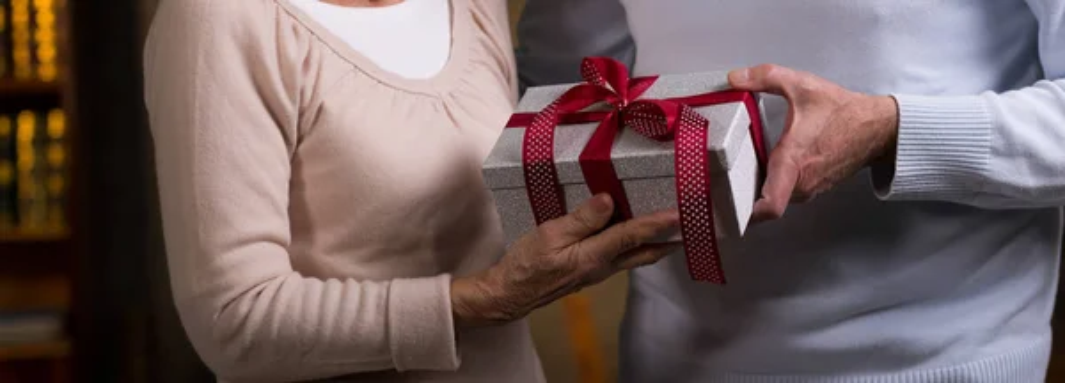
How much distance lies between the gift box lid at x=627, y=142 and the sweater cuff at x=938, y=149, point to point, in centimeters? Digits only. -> 27.8
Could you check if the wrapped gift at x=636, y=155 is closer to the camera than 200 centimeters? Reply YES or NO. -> YES
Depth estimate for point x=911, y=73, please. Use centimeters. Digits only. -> 143.3
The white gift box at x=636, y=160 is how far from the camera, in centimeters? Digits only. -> 122.6
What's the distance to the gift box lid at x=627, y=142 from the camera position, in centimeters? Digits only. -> 124.6
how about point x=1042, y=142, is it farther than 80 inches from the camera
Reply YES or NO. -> NO
